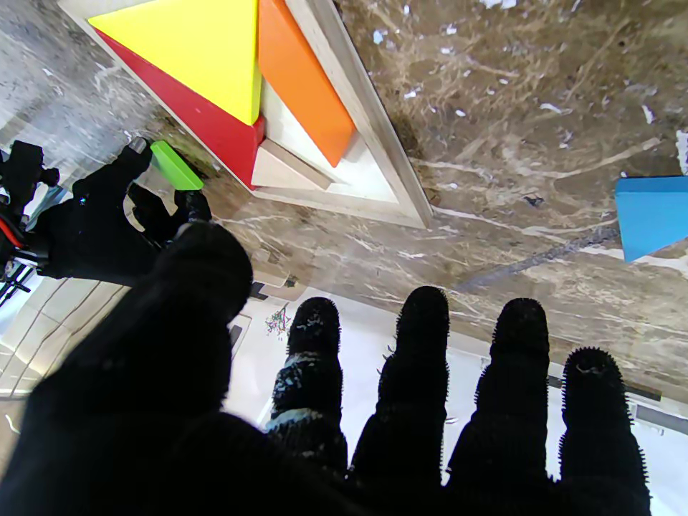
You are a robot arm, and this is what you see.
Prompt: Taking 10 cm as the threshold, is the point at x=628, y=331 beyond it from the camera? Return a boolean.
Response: true

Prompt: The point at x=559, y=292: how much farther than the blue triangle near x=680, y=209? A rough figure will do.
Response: 11 cm.

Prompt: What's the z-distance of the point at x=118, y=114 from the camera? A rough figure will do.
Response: 33 cm, roughly.

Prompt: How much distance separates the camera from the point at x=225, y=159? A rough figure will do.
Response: Its depth is about 27 cm.

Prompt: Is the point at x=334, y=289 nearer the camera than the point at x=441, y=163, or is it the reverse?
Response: Closer: the point at x=441, y=163

